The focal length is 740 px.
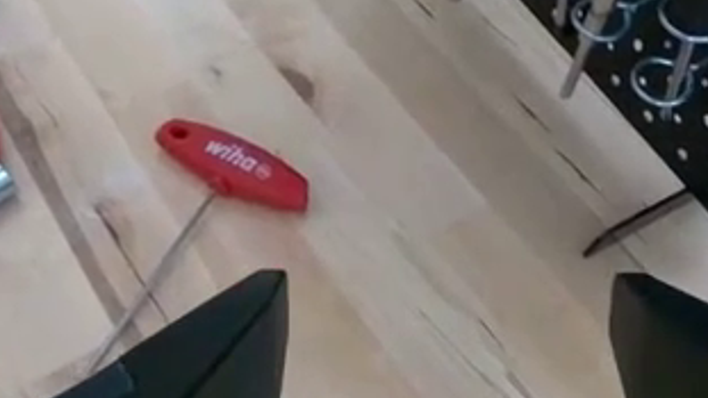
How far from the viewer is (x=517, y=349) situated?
31.7 cm

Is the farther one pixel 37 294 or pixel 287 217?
pixel 287 217

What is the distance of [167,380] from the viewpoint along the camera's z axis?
7.1cm

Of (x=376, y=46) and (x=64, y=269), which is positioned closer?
(x=64, y=269)

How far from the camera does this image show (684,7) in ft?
0.863

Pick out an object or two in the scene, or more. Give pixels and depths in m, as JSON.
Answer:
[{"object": "table", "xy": [404, 321], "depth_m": 0.317}]

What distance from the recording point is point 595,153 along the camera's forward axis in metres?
0.382

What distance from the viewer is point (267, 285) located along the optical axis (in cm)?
9.9

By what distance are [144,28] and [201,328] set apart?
0.337 m

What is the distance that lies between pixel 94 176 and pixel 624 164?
26.3 centimetres

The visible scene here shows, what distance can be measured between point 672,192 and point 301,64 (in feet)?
0.674

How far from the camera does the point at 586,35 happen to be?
0.325 meters

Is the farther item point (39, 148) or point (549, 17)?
point (549, 17)

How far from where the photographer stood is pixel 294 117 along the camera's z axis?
1.217ft

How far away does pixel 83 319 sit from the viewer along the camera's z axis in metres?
0.301

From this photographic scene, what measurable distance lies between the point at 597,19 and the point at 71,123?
0.811ft

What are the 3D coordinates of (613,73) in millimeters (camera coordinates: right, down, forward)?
(131, -63, 364)

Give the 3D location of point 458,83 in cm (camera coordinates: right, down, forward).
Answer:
(5.7, -6.4, 39.8)
